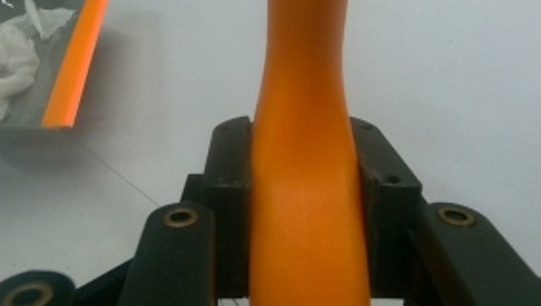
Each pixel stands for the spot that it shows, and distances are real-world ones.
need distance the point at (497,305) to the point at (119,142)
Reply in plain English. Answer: They're about 26.2 cm apart.
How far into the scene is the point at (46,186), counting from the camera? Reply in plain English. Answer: Roughly 26.7 cm from the viewpoint.
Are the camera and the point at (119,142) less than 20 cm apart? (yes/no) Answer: No
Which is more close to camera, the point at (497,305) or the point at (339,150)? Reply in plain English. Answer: The point at (497,305) is closest.
